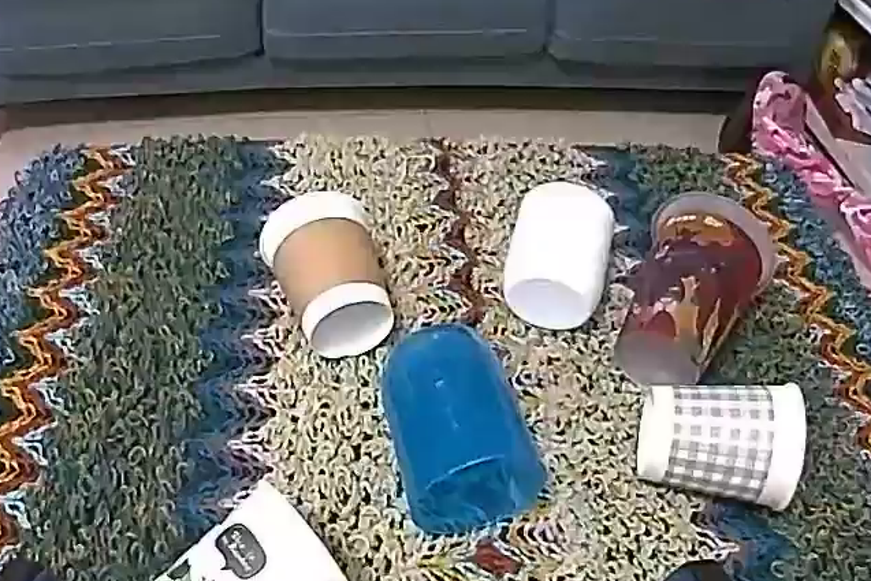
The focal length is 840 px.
* **the plain cup located at 559,237 width:** 64 mm
* **Euclidean distance the printed cup located at 704,440 to the plain cup located at 559,237:** 162 mm
